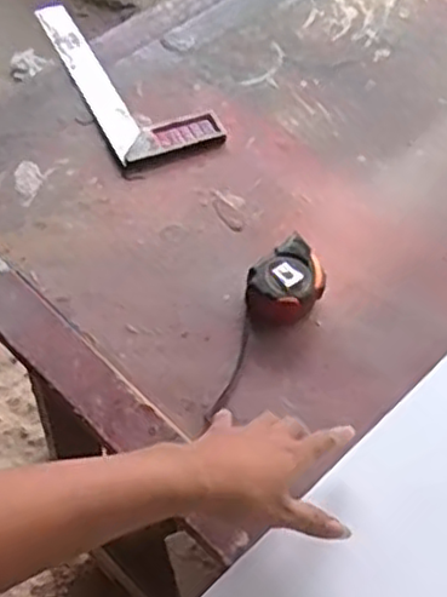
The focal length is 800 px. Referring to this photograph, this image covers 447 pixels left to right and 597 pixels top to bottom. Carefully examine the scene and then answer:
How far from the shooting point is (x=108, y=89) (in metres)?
0.967

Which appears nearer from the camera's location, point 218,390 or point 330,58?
point 218,390

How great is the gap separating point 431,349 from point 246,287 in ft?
0.616

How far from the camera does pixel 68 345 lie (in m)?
0.718

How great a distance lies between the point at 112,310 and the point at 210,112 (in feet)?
0.956

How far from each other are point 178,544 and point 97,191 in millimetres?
541

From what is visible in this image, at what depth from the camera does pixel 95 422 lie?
0.688 meters

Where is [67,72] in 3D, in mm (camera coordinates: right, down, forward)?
(-183, -264, 960)

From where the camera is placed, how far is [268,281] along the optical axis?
771 millimetres

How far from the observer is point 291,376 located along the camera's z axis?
751 millimetres

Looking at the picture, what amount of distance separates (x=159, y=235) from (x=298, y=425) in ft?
0.989

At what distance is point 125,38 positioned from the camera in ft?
3.391

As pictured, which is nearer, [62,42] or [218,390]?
[218,390]

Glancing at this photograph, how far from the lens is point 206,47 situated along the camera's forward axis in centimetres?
102.8

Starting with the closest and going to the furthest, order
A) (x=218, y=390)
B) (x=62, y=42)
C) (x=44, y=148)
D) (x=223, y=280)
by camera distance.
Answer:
(x=218, y=390)
(x=223, y=280)
(x=44, y=148)
(x=62, y=42)

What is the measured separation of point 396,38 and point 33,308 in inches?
24.23

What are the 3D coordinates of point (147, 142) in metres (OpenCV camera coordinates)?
(-0.085, -0.171, 0.900)

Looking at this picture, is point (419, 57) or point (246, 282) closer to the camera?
point (246, 282)

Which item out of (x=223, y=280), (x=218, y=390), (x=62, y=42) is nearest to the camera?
(x=218, y=390)

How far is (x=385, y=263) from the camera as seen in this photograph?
839 mm

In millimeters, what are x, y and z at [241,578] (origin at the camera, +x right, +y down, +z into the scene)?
(14, 214, 599)

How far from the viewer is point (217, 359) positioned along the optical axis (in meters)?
0.753

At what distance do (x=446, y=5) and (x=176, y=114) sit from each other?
42.7 cm
